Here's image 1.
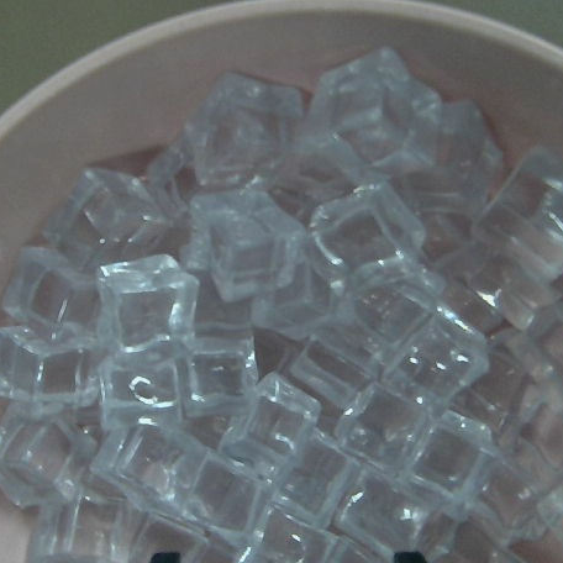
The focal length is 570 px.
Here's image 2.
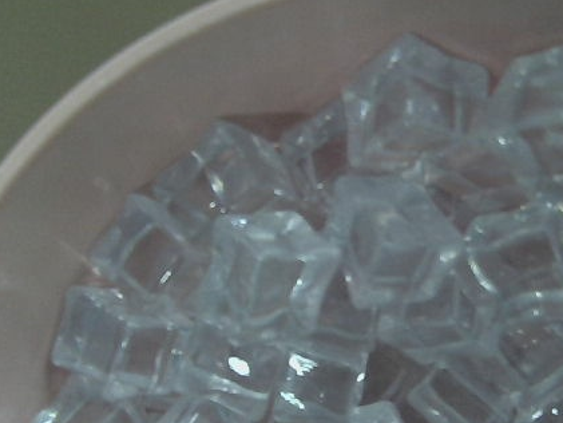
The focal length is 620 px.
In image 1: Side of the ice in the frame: left.
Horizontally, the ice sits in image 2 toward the right.
